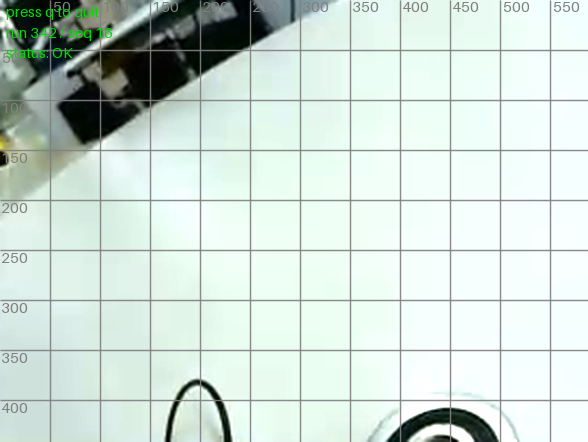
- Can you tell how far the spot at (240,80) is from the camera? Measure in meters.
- 0.467 meters
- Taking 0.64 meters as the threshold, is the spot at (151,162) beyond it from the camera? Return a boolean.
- false
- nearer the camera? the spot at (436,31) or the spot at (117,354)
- the spot at (117,354)
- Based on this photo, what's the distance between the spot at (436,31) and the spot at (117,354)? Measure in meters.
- 0.369 meters
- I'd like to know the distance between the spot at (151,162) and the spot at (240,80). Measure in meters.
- 0.150 meters
